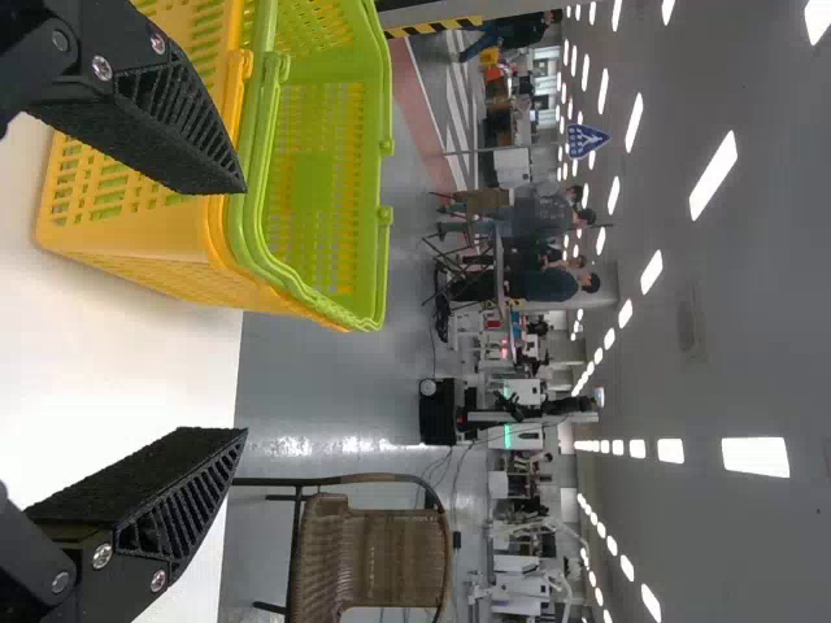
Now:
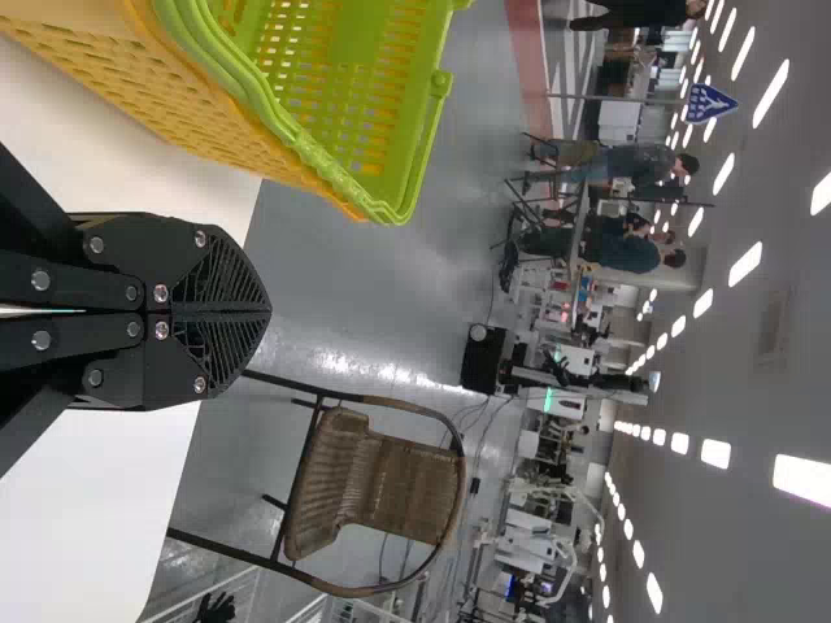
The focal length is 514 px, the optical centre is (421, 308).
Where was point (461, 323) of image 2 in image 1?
[410, 382]
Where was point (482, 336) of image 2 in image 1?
[432, 390]
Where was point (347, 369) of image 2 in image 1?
[312, 453]
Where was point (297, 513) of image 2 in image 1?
[300, 610]
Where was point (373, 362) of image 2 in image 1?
[335, 440]
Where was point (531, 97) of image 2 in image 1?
[430, 159]
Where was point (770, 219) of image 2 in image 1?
[662, 229]
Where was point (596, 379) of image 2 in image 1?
[548, 407]
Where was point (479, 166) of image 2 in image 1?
[397, 232]
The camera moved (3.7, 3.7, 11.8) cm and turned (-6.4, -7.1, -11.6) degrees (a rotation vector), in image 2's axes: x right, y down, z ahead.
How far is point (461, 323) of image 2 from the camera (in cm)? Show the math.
Match in image 1: (410, 382)
Lens distortion: small
With the camera's turn undone = (410, 382) rotated by (6.4, 7.1, 11.6) degrees = (464, 327)
Disparity in y = 327 − 323 = 4 px, too small to triangulate
Depth ≈ 423.3 cm
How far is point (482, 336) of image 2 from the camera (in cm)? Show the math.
Match in image 1: (432, 390)
Lens distortion: small
With the camera's turn undone = (432, 390) rotated by (6.4, 7.1, 11.6) degrees = (484, 340)
Disparity in y = 340 − 336 = 4 px, too small to triangulate
Depth ≈ 447.8 cm
